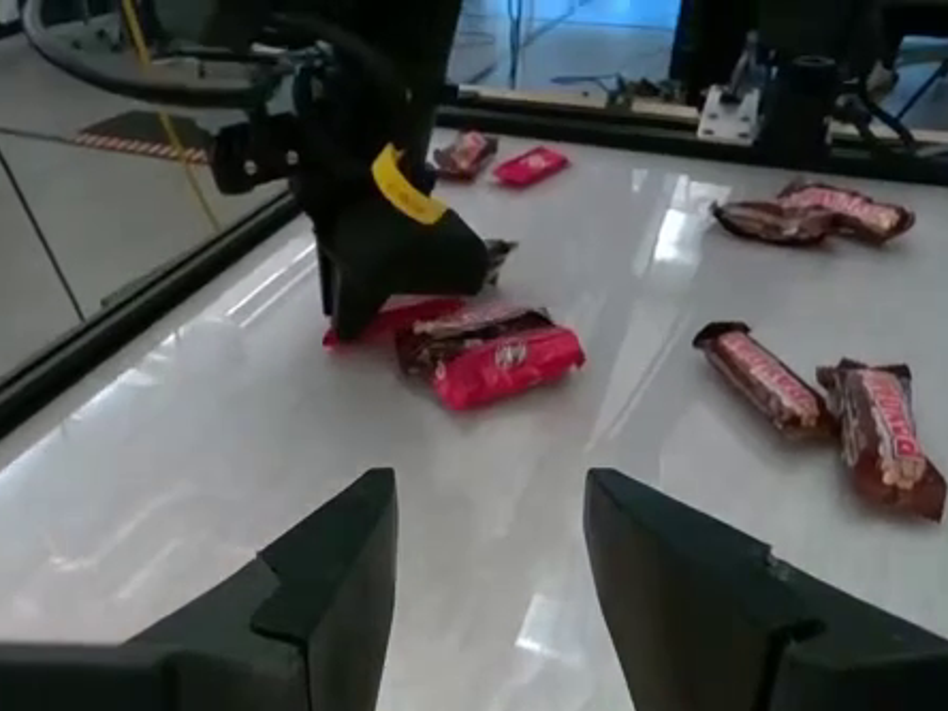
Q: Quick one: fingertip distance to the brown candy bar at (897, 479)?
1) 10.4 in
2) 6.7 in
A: 1
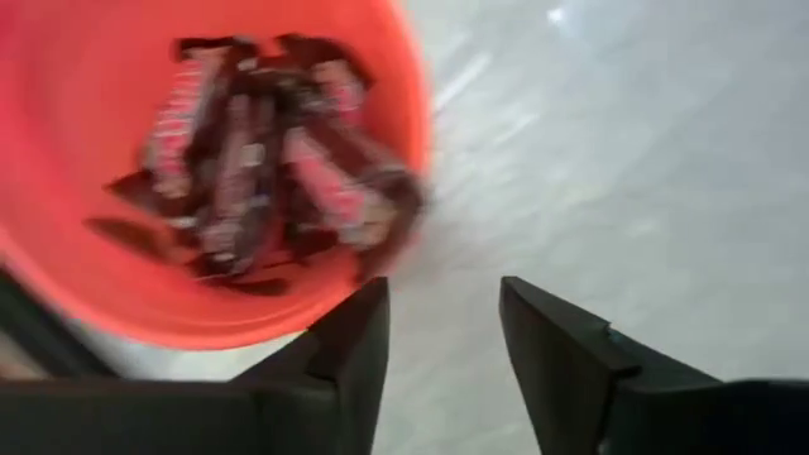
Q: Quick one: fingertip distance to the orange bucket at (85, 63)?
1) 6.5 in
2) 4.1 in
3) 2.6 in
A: 1
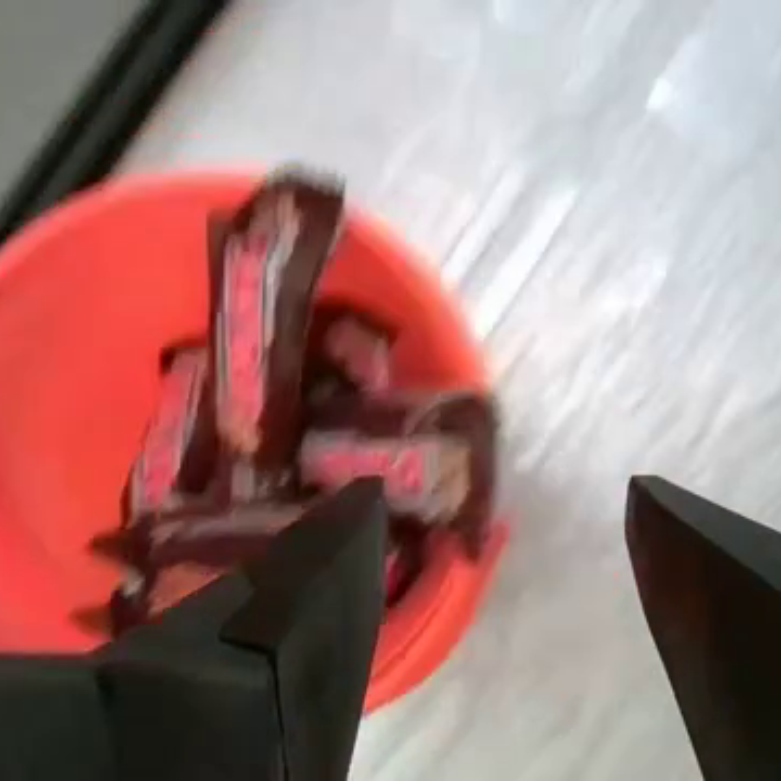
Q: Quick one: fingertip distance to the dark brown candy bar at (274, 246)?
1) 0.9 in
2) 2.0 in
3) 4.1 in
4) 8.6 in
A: 3
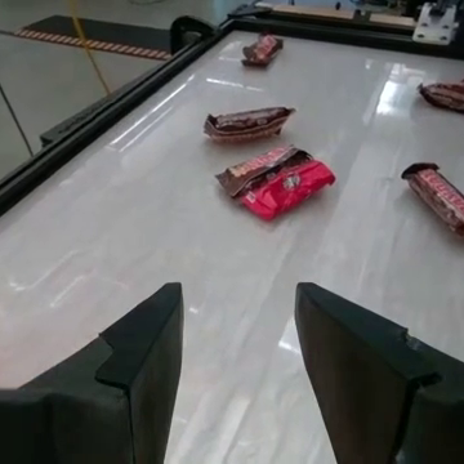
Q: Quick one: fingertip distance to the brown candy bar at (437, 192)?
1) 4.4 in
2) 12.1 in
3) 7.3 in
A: 2
